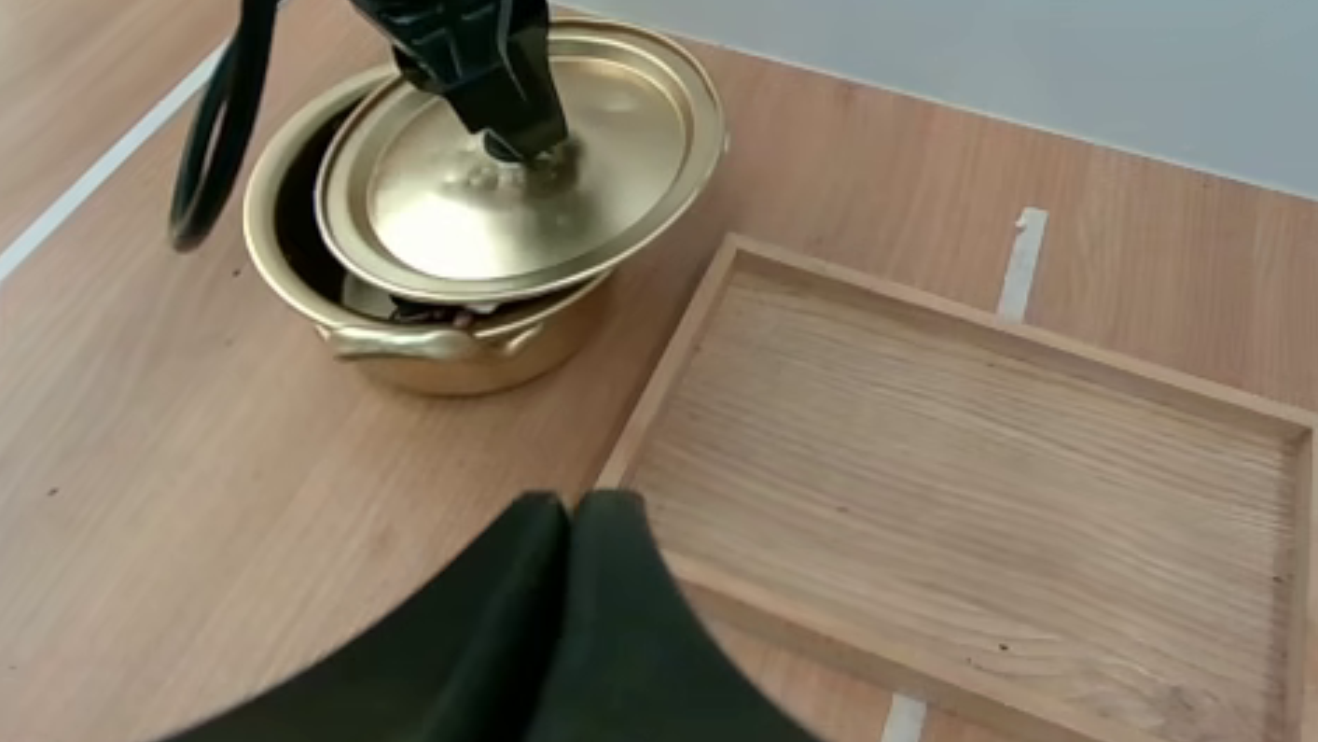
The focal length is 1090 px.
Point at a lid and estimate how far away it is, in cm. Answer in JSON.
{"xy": [446, 222], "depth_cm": 42.9}
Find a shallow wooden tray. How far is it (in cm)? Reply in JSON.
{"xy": [1056, 536], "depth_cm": 41.7}
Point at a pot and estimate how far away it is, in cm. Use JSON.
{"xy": [432, 348], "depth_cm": 39.9}
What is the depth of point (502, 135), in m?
0.405
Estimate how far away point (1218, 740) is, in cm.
36.8
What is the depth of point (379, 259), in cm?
41.7
